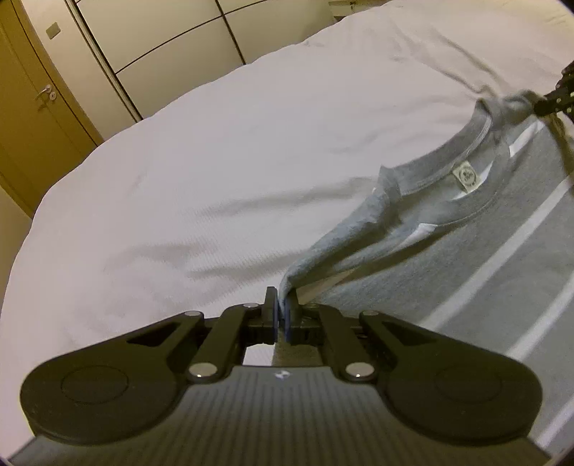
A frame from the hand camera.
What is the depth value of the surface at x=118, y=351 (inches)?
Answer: Close to 2.5 inches.
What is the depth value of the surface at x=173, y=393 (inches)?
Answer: Close to 2.0 inches.
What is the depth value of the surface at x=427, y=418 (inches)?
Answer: Close to 1.6 inches.
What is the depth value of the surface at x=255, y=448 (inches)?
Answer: Close to 1.5 inches.
